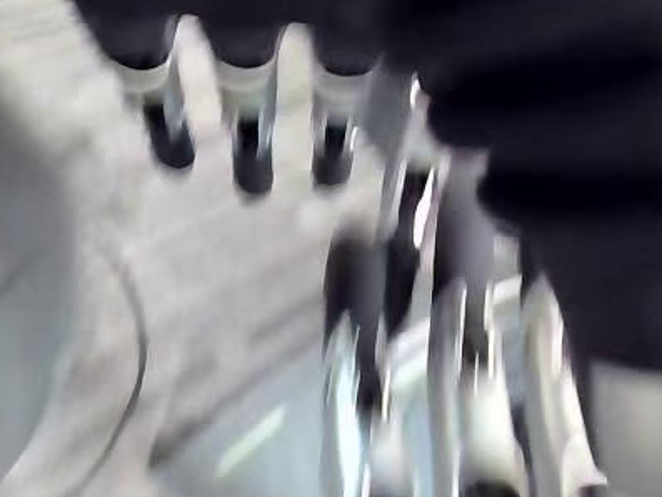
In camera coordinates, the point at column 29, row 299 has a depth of 19.5 cm.
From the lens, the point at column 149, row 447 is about 56.0 cm away.
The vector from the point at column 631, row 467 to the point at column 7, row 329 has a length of 20.4 cm.
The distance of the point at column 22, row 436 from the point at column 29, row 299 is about 5.5 cm.
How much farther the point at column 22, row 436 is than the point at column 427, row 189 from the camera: 3.2 cm.
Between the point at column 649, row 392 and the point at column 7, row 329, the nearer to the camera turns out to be the point at column 649, row 392.
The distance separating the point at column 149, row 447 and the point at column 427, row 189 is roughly 52.7 cm.
